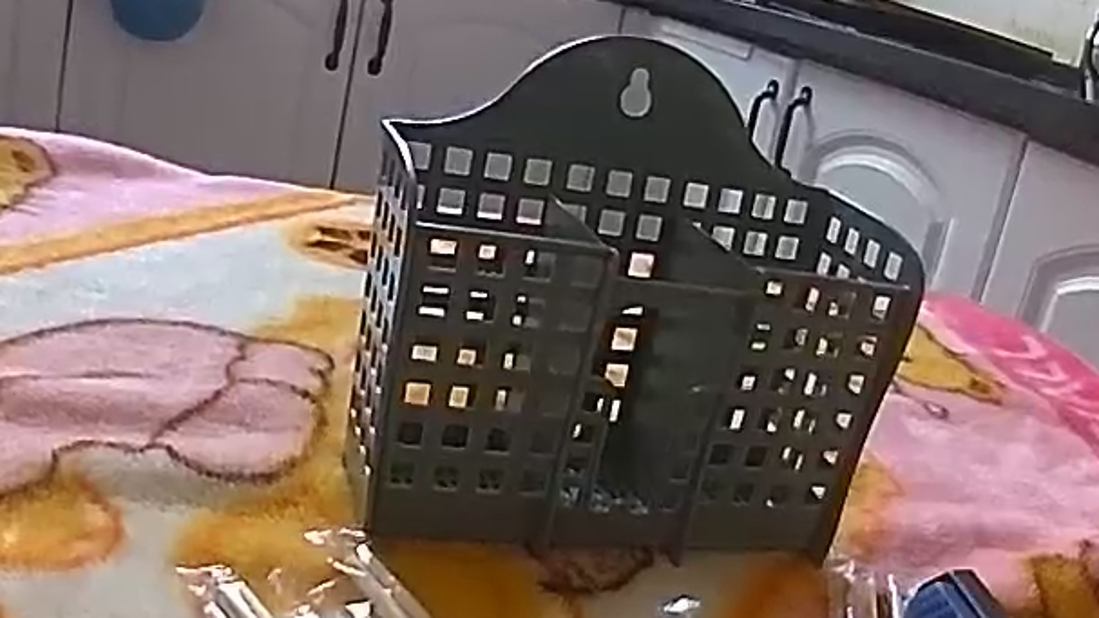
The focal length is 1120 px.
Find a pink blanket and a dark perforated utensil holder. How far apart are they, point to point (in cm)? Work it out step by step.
Pink blanket: pixel (28, 372), depth ≈ 41.4 cm
Dark perforated utensil holder: pixel (621, 339), depth ≈ 36.3 cm
Offset in the image plane ≈ 21.9 cm
Depth offset = 41.4 - 36.3 = 5.1 cm
Distance = sqrt(offset in the image plane^2 + depth offset^2) = sqrt(21.9^2 + 5.1^2) = 22.5 cm
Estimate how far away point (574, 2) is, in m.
1.657
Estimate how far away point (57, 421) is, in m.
0.380
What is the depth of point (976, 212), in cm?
102.1
